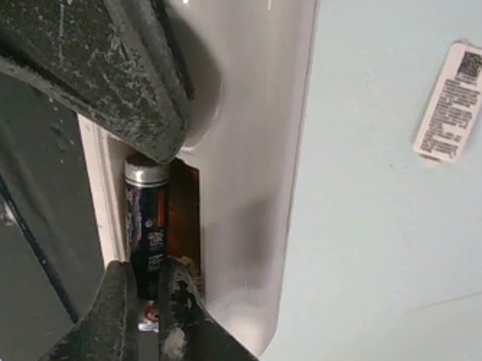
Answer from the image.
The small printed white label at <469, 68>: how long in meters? ~0.057 meters
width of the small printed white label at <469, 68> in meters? ~0.024 meters
